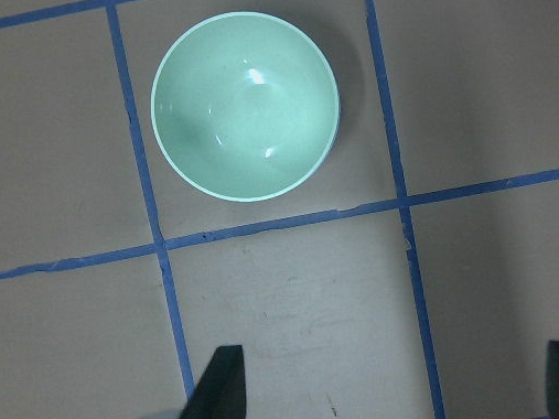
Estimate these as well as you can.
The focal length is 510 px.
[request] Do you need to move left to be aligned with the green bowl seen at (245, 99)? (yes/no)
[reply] Yes.
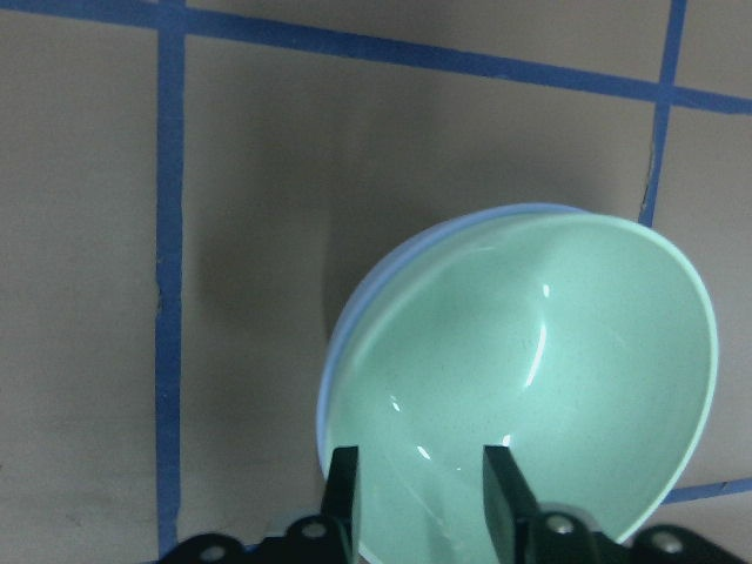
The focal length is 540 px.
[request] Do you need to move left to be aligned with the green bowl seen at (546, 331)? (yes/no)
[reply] No.
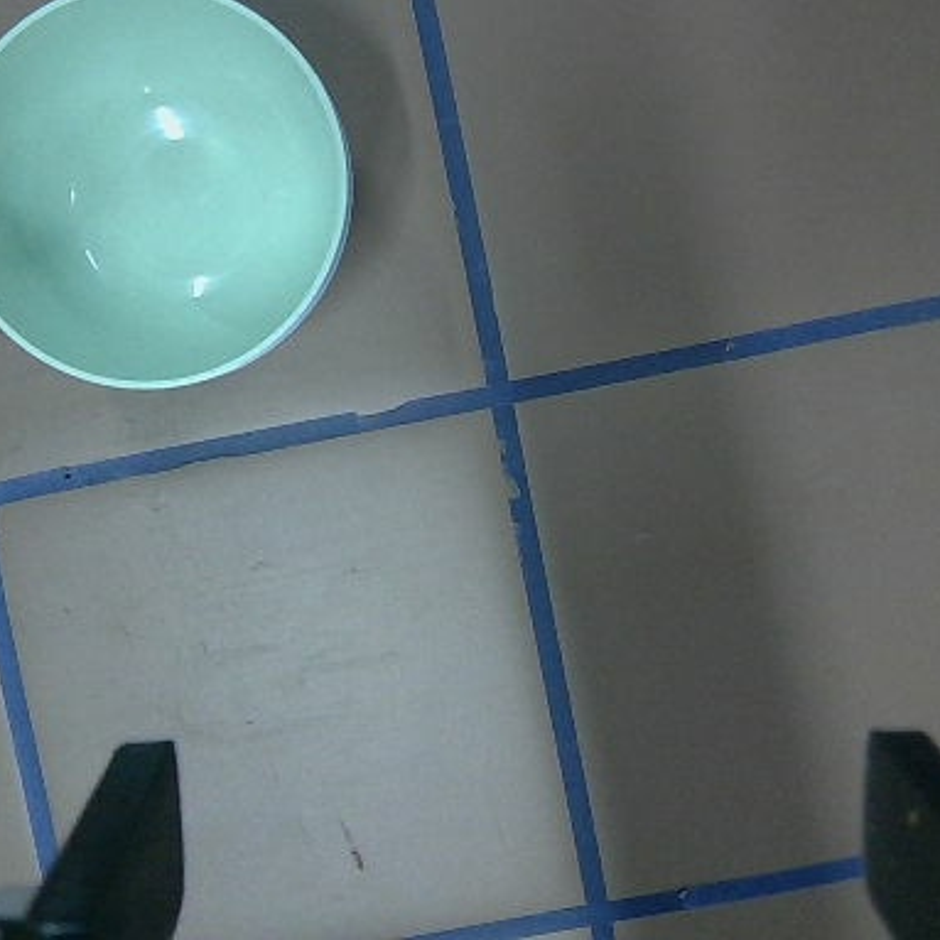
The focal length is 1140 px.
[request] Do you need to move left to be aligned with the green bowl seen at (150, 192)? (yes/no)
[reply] Yes.
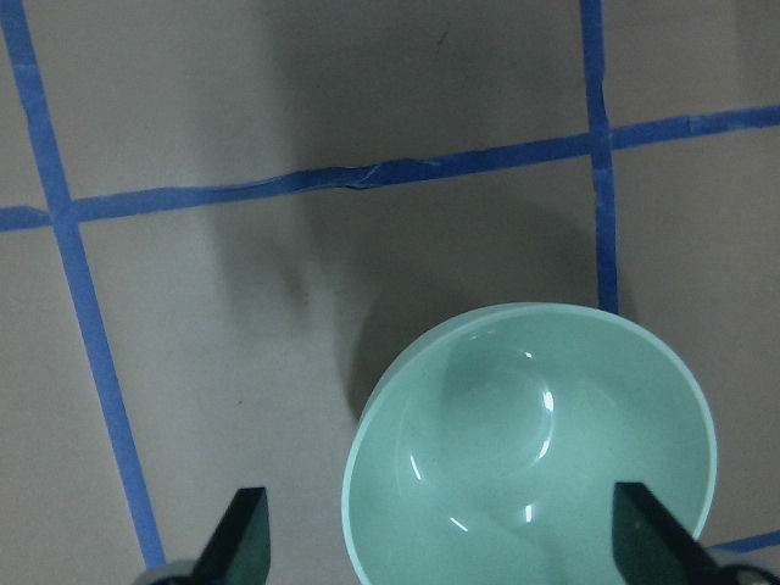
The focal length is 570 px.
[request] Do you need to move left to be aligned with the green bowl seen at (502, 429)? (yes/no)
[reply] No.
